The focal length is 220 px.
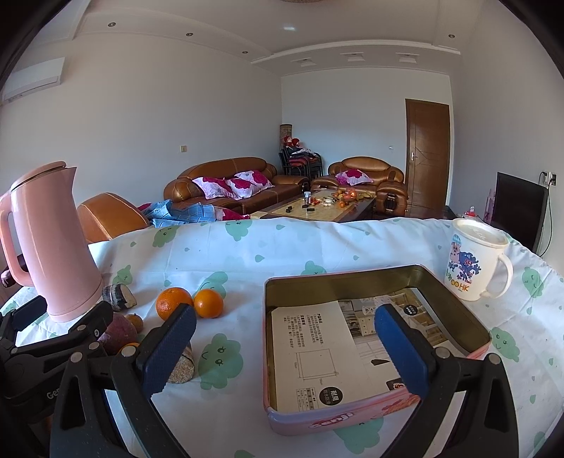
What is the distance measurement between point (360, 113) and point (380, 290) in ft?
14.36

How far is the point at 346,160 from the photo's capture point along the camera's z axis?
3.66 m

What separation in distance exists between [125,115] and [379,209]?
362.8cm

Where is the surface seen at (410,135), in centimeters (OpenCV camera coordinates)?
(240.4, -203.9, 325.1)

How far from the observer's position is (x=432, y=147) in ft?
10.22

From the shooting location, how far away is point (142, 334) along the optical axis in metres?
0.20

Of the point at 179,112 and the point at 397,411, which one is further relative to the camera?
the point at 179,112

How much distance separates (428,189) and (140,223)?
4.46 metres

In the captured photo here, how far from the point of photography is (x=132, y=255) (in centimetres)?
31.4

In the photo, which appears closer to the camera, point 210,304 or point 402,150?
point 210,304

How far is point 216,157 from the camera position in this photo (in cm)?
301.8

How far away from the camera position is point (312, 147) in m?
4.22

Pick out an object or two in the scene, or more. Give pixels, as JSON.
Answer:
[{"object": "pink tin", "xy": [374, 338]}]

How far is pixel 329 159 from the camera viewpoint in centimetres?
414.9

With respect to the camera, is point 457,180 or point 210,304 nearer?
point 210,304

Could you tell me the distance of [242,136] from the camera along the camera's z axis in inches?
133.06

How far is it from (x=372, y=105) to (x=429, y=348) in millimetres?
4552

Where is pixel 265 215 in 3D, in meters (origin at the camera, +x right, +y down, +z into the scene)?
(-0.148, -0.212, 1.670)
